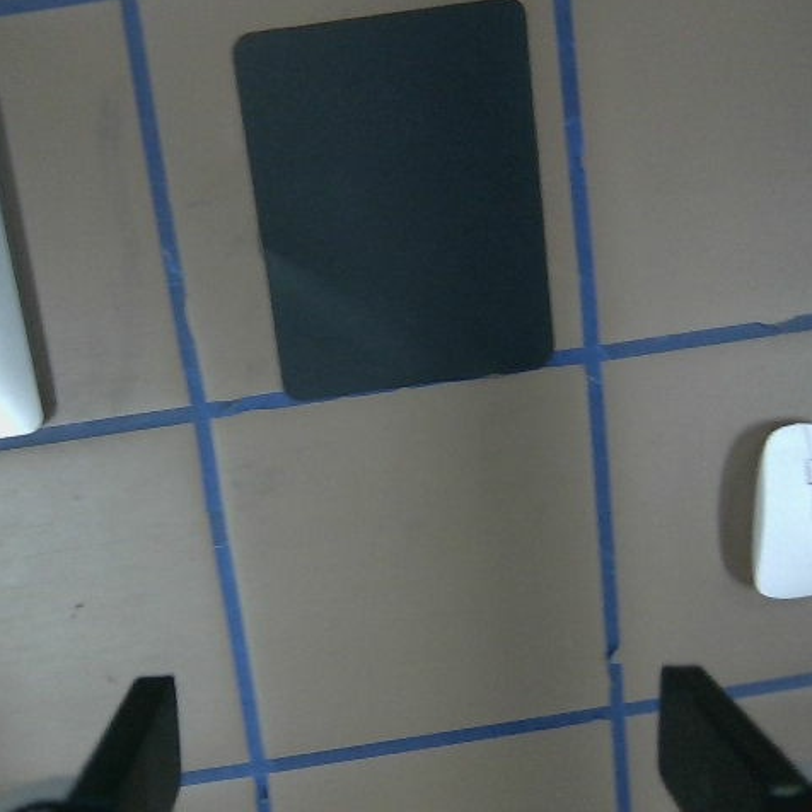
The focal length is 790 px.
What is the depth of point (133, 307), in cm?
46.1
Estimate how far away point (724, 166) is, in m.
0.46
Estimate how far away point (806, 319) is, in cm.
48.2
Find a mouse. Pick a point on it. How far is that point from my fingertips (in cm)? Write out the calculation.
Where the fingertips would meet: pixel (413, 688), depth ≈ 16.0 cm
Mouse: pixel (804, 505), depth ≈ 48.7 cm
Forward = object depth - fingertip depth = 48.7 - 16.0 = 32.7 cm
Right of the fingertips ≈ 26.4 cm
Down from the fingertips ≈ 0.6 cm
Total distance = √(forward² + right² + down²) = √(32.7² + 26.4² + 0.6²) = 42.0 cm
